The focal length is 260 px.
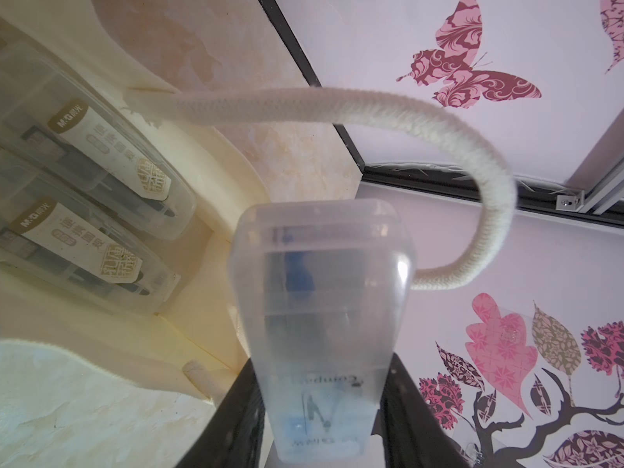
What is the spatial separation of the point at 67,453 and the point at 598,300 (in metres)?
0.730

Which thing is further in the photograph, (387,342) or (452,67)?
(452,67)

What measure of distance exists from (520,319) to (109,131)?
0.628m

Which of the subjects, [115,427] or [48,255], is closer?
[48,255]

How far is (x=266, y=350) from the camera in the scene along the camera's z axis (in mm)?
78

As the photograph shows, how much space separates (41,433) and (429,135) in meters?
0.343

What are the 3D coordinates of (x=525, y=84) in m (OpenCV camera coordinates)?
(0.282, -0.185, 0.333)

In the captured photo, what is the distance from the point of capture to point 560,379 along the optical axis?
430mm

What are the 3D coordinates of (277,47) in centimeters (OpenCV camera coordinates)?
(-4.2, -21.7, 31.9)

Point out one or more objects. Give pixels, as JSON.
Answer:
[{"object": "clear compass set case", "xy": [323, 300]}, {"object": "rope handle", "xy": [384, 109]}]

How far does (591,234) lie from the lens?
463 mm

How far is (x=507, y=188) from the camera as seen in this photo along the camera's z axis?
0.277 ft

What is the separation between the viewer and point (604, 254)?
17.65 inches

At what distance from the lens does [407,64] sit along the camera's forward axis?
0.370 metres

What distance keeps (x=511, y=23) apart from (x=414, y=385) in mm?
375

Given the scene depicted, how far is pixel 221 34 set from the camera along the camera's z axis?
25.8cm

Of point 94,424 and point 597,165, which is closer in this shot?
point 94,424

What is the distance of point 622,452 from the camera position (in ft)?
1.258
